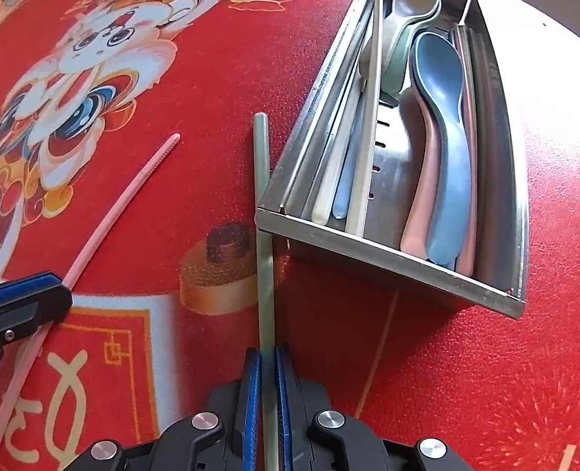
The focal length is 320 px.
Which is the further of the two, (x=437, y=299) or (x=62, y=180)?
(x=62, y=180)

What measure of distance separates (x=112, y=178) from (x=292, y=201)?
11.2 centimetres

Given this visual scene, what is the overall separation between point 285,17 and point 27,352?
0.287 meters

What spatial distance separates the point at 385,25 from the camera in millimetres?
167

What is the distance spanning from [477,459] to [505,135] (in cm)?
14.7

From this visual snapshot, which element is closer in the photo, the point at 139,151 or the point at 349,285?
the point at 349,285

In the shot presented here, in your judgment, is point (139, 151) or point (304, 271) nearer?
point (304, 271)

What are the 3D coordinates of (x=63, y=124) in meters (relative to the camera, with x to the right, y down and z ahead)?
(-0.162, -0.089, 0.184)

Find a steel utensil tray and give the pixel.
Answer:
(380, 244)

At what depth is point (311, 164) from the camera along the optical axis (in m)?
0.128

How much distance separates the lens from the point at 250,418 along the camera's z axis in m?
0.076

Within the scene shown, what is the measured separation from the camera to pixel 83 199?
156mm

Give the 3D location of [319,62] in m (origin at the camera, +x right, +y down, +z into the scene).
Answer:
(0.021, -0.113, 0.187)

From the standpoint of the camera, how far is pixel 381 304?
12.9 cm

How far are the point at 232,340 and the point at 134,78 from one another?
0.195 meters

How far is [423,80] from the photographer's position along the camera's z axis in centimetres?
15.2

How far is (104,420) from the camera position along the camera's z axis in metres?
0.111

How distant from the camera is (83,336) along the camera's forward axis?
0.127 meters
